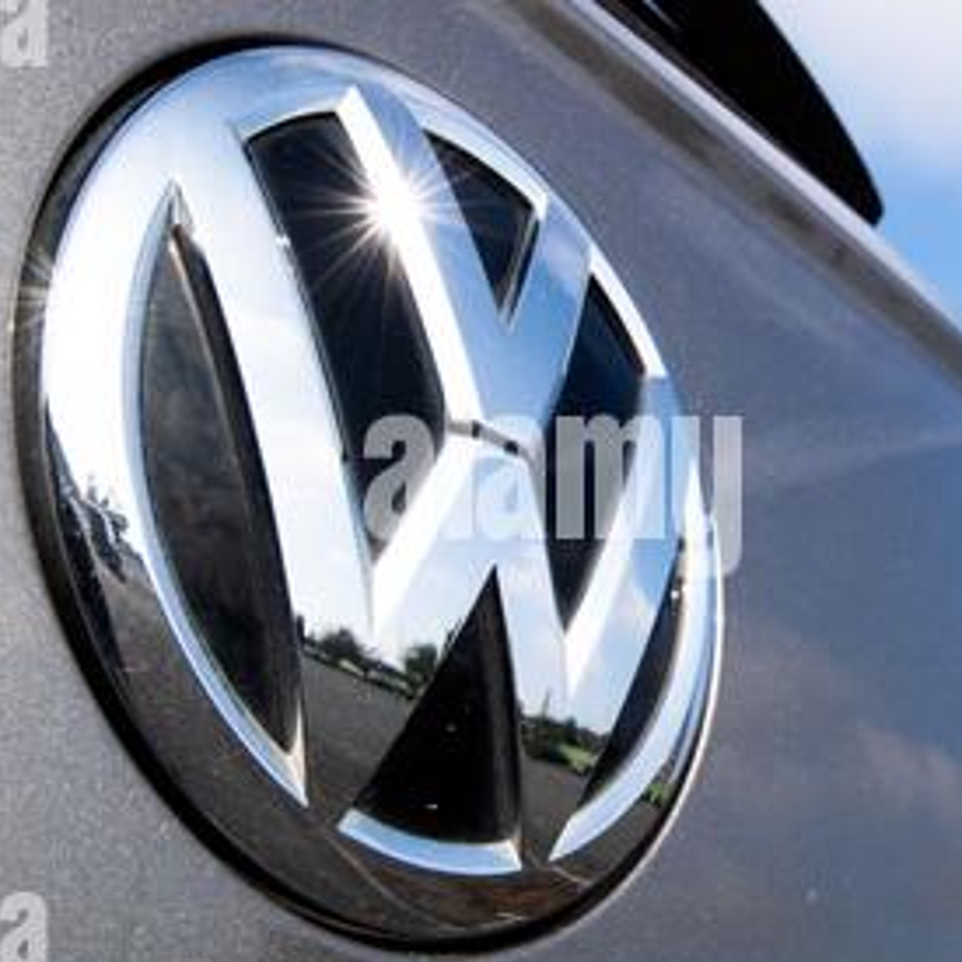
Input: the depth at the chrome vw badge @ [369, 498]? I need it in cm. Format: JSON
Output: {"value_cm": 29.0}
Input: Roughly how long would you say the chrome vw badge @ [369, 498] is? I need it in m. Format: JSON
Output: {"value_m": 0.112}
